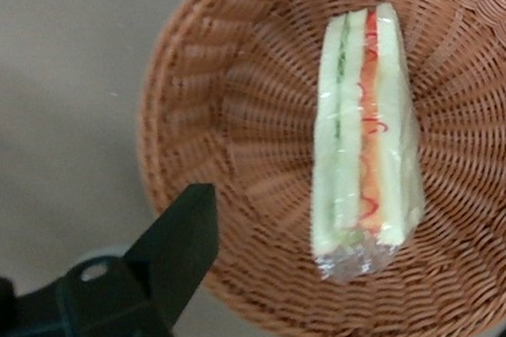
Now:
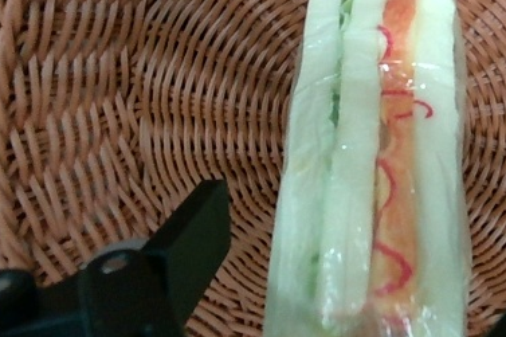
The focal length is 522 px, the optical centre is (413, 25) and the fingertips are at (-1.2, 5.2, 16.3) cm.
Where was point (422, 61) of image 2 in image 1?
[381, 101]
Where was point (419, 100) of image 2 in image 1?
[380, 122]
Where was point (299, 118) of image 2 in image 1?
[320, 137]
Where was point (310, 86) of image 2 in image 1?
[324, 119]
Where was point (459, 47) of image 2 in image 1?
[402, 92]
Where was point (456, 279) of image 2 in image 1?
[401, 209]
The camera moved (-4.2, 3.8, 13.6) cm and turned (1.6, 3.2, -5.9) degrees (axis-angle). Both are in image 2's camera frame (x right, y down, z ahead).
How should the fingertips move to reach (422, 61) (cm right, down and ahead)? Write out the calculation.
In image 1: (381, 101)
Lens distortion: small
Corrected for the turn = (381, 101) rotated by (-1.6, -3.2, 5.9) degrees = (343, 111)
Shift in x = 343 - 422 = -79 px
Pixels from centre = 343 - 413 = -70 px
Depth = (focal length * move right - pixels from centre * move ahead) / shift = (522 * (-4.2) - (-70) * 13.6) / (-79) = (-2192.4 - (-952)) / (-79) = -1240.4 / (-79) = 15.7 cm
Right of the camera = (x - centre x) * depth / focal length = (422 - 413) * 15.7 / 522 = 0.3 cm
Down from the camera = (y - centre y) * depth / focal length = (61 - 25) * 15.7 / 522 = 1.1 cm
From the fingertips = (right, down, depth) - fingertips = (0.3, 1.1, 15.7) - (-1.2, 5.2, 16.3) = (1.5, -4.1, -0.6) cm
Is that point where the fingertips would close? no
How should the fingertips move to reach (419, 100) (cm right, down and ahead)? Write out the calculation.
In image 1: (380, 122)
Lens distortion: small
Corrected for the turn = (380, 122) rotated by (-1.6, -3.2, 5.9) degrees = (340, 132)
Shift in x = 340 - 419 = -79 px
Pixels from centre = 340 - 413 = -73 px
Depth = (focal length * move right - pixels from centre * move ahead) / shift = (522 * (-4.2) - (-73) * 13.6) / (-79) = (-2192.4 - (-992.8)) / (-79) = -1199.6 / (-79) = 15.2 cm
Right of the camera = (x - centre x) * depth / focal length = (419 - 413) * 15.2 / 522 = 0.2 cm
Down from the camera = (y - centre y) * depth / focal length = (100 - 25) * 15.2 / 522 = 2.2 cm
From the fingertips = (right, down, depth) - fingertips = (0.2, 2.2, 15.2) - (-1.2, 5.2, 16.3) = (1.4, -3.0, -1.1) cm
Is that point where the fingertips would close? no
